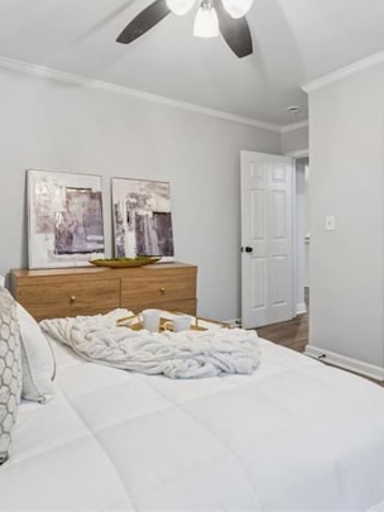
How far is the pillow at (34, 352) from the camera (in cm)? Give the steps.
Edges: (18, 302), (24, 400)
True span ≈ 28.3 cm
Span in the image = √((24 - 18)² + (400 - 302)²) = 98 px
Focal length ≈ 370 px
Distance = focal length × true span / span in the image = 370 × 28.3 / 98 = 106.8 cm
